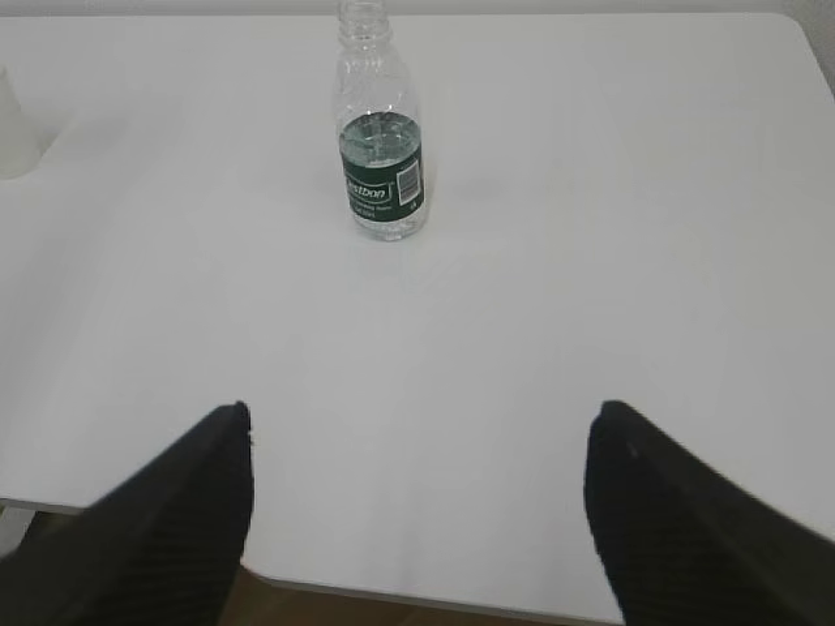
Laterally, the green label lies away from the gripper tips by 0.6 in left.
In the gripper's own frame, the bottle near (x=375, y=98)'s up/down displacement from the approach line is 0.6 in up.
To be level with the green label, the gripper must still advance 13.4 in.
The lateral shift required before the jaws line up with the bottle near (x=375, y=98) is 0.7 in left.
The forward offset of the bottle near (x=375, y=98) from the gripper's fingertips along the approach axis is 12.6 in.
